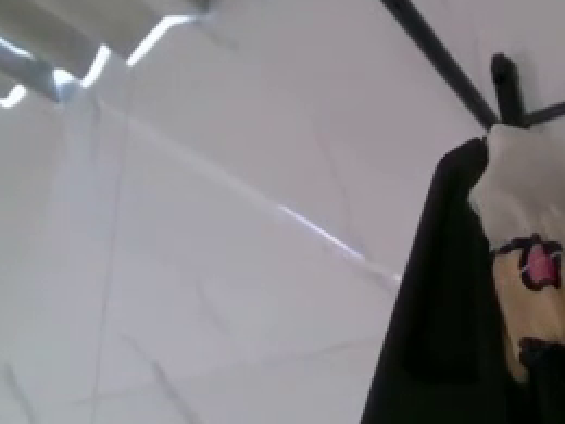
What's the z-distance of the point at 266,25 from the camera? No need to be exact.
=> ~1.5 meters.
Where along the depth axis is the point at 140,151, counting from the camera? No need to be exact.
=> ~1.5 meters.
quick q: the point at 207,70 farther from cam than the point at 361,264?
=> Yes.
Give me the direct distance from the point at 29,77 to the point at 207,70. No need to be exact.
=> ~0.5 meters.
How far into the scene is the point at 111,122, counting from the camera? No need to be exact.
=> ~1.6 meters.
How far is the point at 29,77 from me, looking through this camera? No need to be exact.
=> ~1.7 meters.
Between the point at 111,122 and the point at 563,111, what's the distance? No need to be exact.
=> ~1.0 meters.
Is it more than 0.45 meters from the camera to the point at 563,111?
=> Yes.
